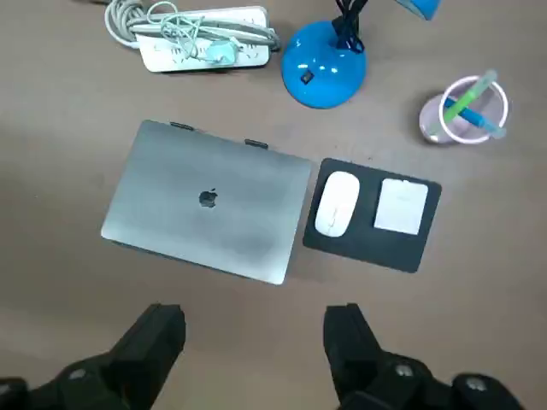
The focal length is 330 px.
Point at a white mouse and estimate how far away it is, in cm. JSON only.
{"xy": [336, 202], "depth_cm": 55.2}
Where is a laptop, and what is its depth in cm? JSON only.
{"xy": [210, 201], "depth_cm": 53.9}
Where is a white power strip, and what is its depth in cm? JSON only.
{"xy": [201, 43], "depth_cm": 49.2}
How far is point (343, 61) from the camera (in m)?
0.532
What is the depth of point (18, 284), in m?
0.669
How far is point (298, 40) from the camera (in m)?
0.529
